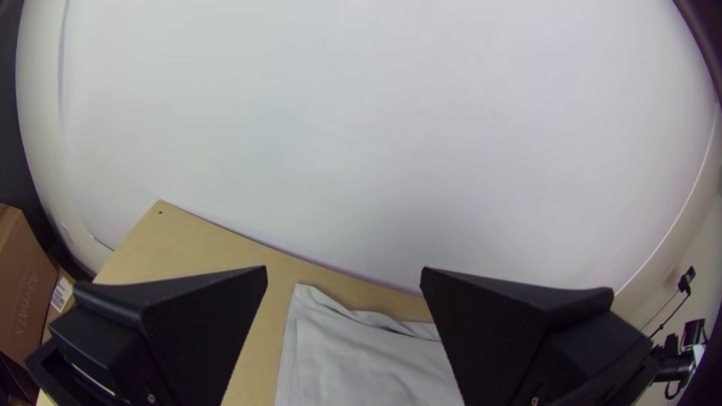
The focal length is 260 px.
Need depth of the point at (502, 113) from the camera. Give it in millimetres.

Approx. 280mm.

Please report the distance between the lens and the point at (503, 59). Give it in millimetres.

Approx. 238mm.

What's the distance to the point at (447, 76) from the camera position? Give it in millimetres.

Approx. 264mm.

how far is the point at (332, 355) from the point at (447, 76) in real life
Give it in millimetres.

Approx. 396mm.

